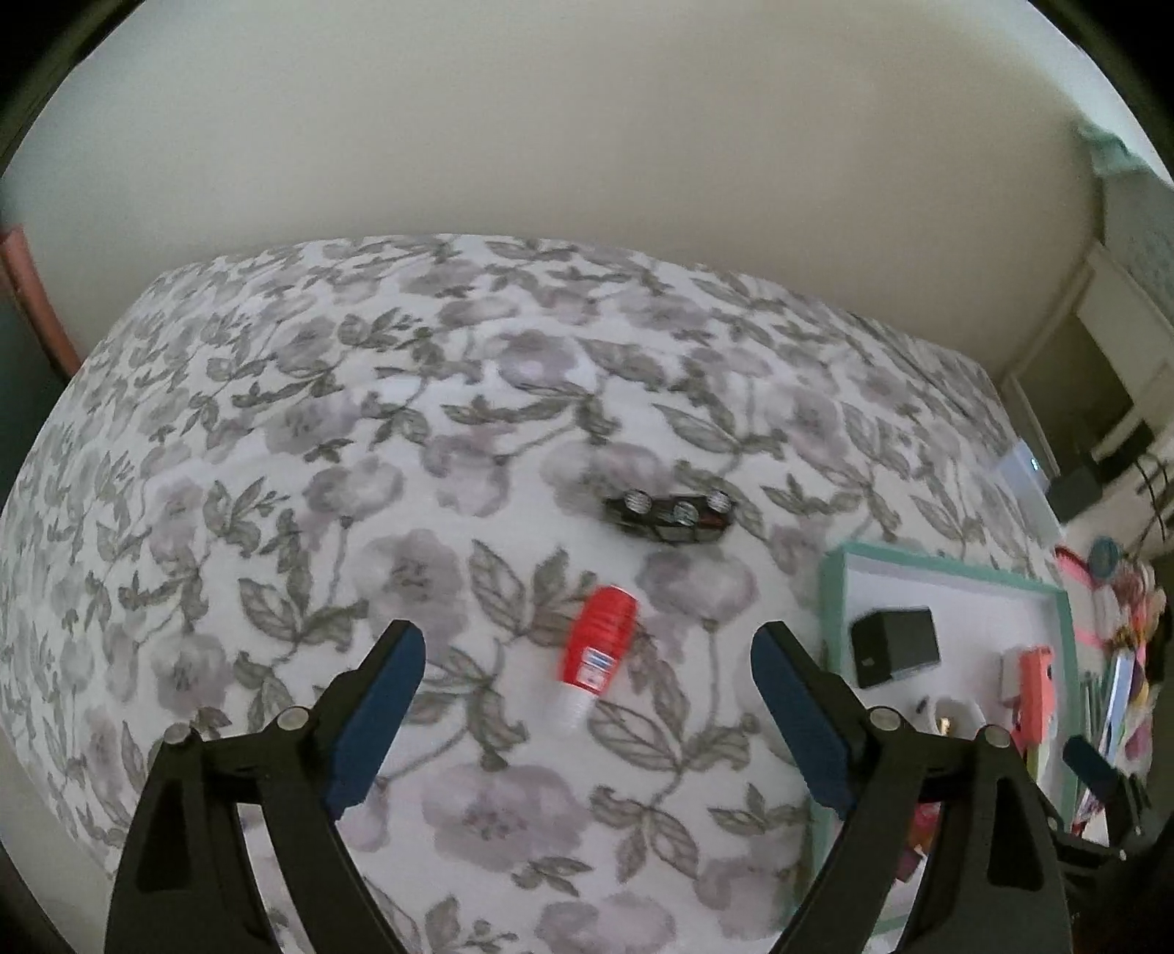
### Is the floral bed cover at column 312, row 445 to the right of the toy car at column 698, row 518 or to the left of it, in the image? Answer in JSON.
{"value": "left"}

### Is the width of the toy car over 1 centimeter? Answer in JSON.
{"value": true}

